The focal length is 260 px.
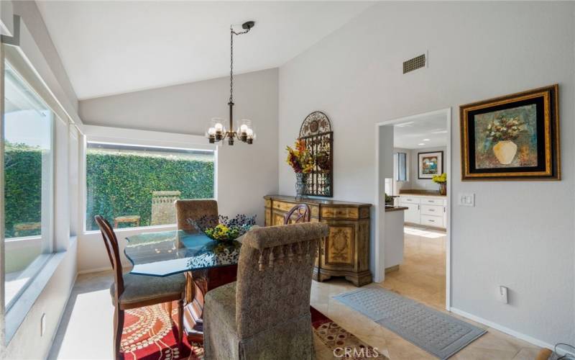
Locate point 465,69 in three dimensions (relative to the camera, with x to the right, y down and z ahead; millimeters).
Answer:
(1755, -1088, 2594)

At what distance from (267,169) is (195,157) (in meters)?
1.36

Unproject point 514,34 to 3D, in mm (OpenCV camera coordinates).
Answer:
(1967, -1252, 2273)

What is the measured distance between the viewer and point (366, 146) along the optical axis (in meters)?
3.59

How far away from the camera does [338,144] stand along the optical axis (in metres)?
4.02

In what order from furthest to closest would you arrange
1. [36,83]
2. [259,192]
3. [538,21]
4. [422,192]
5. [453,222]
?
[422,192], [259,192], [453,222], [538,21], [36,83]

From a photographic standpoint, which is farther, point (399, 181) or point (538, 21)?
point (399, 181)

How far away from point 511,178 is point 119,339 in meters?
3.36

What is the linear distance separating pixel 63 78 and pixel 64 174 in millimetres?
1004

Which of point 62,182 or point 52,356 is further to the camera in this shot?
point 62,182

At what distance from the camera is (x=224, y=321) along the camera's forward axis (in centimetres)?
159

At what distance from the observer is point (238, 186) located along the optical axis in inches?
190

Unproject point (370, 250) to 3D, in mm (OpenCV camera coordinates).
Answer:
(1108, 935, 3510)

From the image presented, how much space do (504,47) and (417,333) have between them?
2637 mm

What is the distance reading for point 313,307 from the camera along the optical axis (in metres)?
2.80

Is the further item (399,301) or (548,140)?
(399,301)

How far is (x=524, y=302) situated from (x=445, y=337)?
2.38 feet

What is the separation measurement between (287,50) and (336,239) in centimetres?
325

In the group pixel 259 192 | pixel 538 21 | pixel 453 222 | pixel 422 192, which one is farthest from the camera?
pixel 422 192

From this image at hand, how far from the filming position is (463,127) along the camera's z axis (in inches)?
103

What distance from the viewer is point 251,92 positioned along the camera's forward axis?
498cm

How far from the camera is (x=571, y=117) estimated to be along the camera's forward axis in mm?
1994

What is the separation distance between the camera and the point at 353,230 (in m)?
3.38
